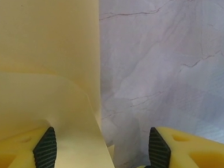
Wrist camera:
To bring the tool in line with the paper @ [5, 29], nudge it left.
